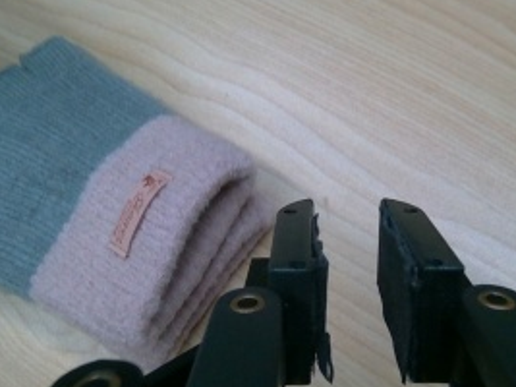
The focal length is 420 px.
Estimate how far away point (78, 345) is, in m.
0.163
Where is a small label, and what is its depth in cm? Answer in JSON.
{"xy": [157, 178], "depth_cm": 14.6}
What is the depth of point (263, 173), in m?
0.189
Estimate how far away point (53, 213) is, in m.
0.179
